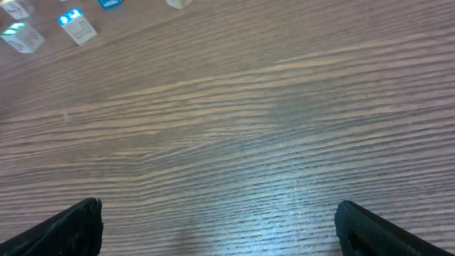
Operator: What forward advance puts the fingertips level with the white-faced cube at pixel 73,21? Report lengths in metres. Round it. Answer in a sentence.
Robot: The approach depth from the fingertips to the white-faced cube at pixel 73,21 is about 0.24 metres.
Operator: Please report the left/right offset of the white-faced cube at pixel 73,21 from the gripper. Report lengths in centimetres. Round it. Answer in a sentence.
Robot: The left-right offset of the white-faced cube at pixel 73,21 with respect to the end effector is 19 centimetres to the left.
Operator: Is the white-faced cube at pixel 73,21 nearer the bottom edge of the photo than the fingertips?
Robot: No.
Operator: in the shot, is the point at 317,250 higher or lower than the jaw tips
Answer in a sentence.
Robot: The point at 317,250 is lower in the shot.
